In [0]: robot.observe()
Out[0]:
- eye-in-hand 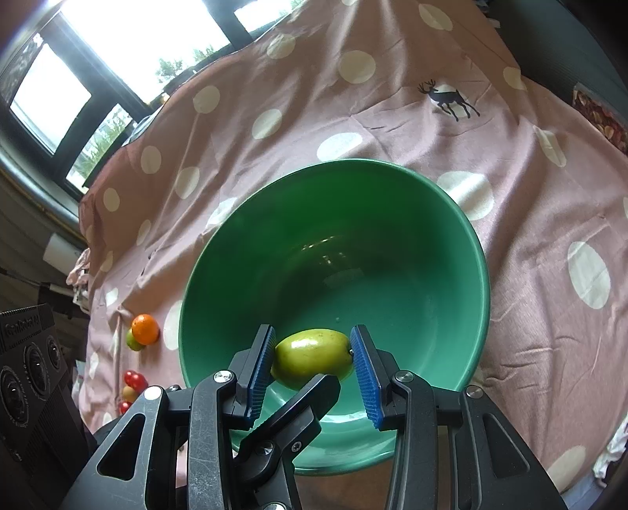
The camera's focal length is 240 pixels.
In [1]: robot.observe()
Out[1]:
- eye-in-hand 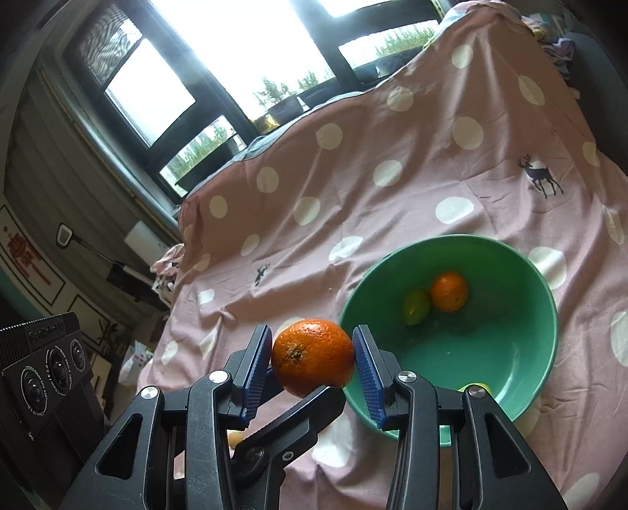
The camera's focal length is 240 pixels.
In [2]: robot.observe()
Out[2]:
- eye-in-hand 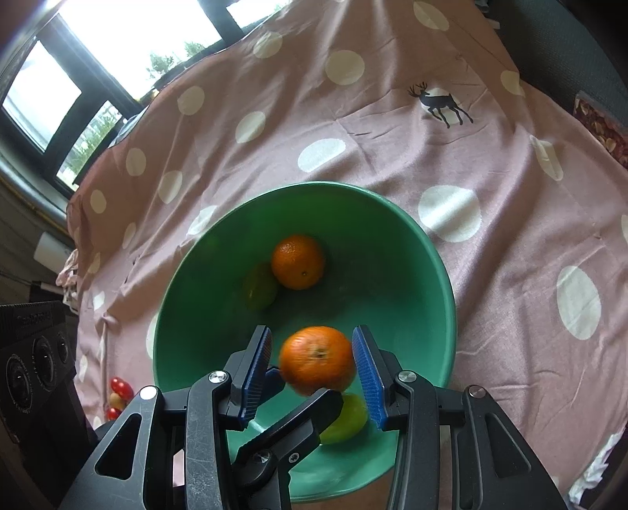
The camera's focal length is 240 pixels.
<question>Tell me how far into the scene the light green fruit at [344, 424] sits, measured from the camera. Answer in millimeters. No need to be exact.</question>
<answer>Roughly 127mm</answer>
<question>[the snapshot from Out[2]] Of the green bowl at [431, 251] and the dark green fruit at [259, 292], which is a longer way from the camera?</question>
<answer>The dark green fruit</answer>
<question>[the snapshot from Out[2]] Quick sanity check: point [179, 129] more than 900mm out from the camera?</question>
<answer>No</answer>
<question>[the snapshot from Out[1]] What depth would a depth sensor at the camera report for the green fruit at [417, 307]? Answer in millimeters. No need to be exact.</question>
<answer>Roughly 253mm</answer>
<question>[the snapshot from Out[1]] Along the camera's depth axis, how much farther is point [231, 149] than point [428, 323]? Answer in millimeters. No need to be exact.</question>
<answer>Roughly 947mm</answer>
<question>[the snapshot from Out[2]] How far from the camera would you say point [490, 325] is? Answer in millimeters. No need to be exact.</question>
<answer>Roughly 143mm</answer>
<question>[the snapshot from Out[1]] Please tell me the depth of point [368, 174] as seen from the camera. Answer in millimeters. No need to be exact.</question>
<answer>Roughly 487mm</answer>
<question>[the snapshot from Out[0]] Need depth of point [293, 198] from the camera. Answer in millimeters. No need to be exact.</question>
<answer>Roughly 200mm</answer>
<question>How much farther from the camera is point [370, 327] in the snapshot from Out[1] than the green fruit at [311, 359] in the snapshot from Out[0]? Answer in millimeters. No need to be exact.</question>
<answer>141mm</answer>
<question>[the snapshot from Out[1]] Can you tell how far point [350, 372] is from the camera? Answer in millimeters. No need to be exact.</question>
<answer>Roughly 108mm</answer>
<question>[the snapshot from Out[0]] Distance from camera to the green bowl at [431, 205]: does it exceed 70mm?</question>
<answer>Yes</answer>
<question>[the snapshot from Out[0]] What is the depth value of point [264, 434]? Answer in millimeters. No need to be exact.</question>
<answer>Roughly 75mm</answer>
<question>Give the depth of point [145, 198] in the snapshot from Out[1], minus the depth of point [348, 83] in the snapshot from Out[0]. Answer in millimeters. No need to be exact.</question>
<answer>733mm</answer>
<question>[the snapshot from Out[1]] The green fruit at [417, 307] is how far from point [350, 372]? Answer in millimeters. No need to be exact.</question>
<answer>Roughly 176mm</answer>
